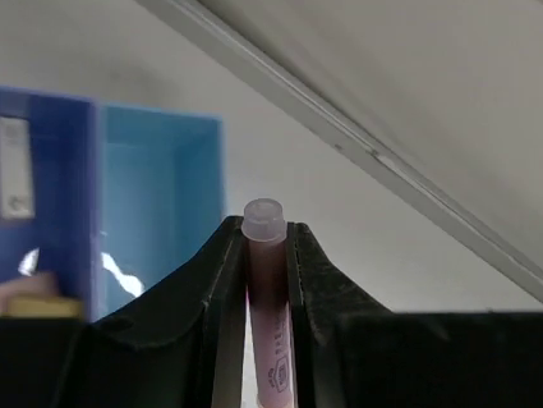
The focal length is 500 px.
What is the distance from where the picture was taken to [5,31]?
31.2 cm

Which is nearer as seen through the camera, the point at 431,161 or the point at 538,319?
the point at 538,319

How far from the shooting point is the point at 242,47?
0.423m

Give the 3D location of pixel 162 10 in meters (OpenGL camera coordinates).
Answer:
(-0.084, 0.150, -0.382)

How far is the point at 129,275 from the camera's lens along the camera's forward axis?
0.325 m

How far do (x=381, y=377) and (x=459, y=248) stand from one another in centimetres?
53.3

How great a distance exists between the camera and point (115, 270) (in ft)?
1.053

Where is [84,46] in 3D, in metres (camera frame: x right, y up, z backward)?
(-0.127, 0.108, -0.339)

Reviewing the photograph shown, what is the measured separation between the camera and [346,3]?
36.0 cm

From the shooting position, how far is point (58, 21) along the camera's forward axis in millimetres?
331

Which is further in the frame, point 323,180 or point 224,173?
point 323,180

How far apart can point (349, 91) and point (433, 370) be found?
438 mm

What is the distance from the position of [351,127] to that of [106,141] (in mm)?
244

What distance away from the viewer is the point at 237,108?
1.315ft

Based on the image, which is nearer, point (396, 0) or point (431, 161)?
point (396, 0)

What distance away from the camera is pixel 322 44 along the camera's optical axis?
1.339 feet

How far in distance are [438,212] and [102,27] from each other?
1.203ft

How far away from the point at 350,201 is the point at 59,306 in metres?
0.269

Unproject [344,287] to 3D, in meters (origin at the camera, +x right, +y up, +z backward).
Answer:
(0.014, -0.015, -0.093)

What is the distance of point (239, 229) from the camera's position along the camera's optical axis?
132 mm

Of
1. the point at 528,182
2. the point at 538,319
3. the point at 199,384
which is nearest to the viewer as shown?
the point at 538,319

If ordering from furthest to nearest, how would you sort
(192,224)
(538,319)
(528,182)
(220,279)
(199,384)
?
(528,182) → (192,224) → (220,279) → (199,384) → (538,319)

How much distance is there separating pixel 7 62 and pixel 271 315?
270 mm
